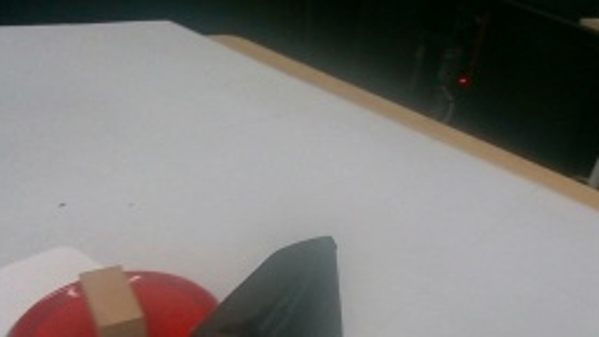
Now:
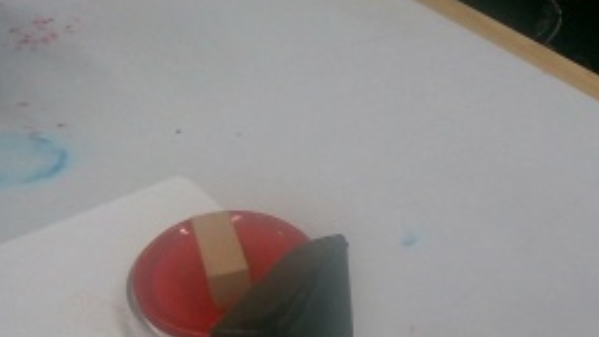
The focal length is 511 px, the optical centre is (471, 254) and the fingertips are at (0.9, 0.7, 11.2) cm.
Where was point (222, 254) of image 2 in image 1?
[116, 304]
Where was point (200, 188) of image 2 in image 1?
[87, 256]
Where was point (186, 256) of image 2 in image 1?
[72, 316]
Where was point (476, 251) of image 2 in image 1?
[380, 294]
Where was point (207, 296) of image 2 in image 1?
out of view
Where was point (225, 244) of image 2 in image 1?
[119, 294]
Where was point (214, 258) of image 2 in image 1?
[106, 309]
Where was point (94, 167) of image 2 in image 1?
out of view
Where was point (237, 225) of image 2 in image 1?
[131, 284]
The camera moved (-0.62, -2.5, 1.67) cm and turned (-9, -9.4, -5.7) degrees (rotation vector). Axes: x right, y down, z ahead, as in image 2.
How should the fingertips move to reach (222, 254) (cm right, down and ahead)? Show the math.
Same point in image 1: (116, 304)
Lens distortion: small
With the camera's turn undone = (116, 304) rotated by (9, 9.4, 5.7) degrees = (229, 194)
Disparity in y = 194 - 254 = -60 px
Pixels from centre = 194 - 254 = -60 px
Depth = (focal length * move down - pixels from centre * move ahead) / disparity = (511 * (-2.5) - (-60) * 1.67) / (-60) = (-1277.5 - (-100.2)) / (-60) = -1177.3 / (-60) = 19.6 cm
Right of the camera = (x - centre x) * depth / focal length = (222 - 471) * 19.6 / 511 = -9.6 cm
Down from the camera = (y - centre y) * depth / focal length = (254 - 254) * 19.6 / 511 = 0.0 cm
Offset = (right, down, depth) - fingertips = (-9.6, 0.0, 19.6) - (0.9, 0.7, 11.2) = (-10.5, -0.7, 8.4) cm
If I closed now, would that point be between the fingertips? no
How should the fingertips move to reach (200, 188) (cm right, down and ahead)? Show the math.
Same point in image 1: (87, 256)
Lens distortion: small
With the camera's turn undone = (87, 256) rotated by (9, 9.4, 5.7) degrees = (205, 148)
Disparity in y = 148 - 188 = -40 px
Pixels from centre = 148 - 254 = -106 px
Depth = (focal length * move down - pixels from centre * move ahead) / disparity = (511 * (-2.5) - (-106) * 1.67) / (-40) = (-1277.5 - (-177.02)) / (-40) = -1100.48 / (-40) = 27.5 cm
Right of the camera = (x - centre x) * depth / focal length = (200 - 471) * 27.5 / 511 = -14.6 cm
Down from the camera = (y - centre y) * depth / focal length = (188 - 254) * 27.5 / 511 = -3.6 cm
Offset = (right, down, depth) - fingertips = (-14.6, -3.6, 27.5) - (0.9, 0.7, 11.2) = (-15.5, -4.3, 16.3) cm
If I closed now, would that point be between the fingertips? no
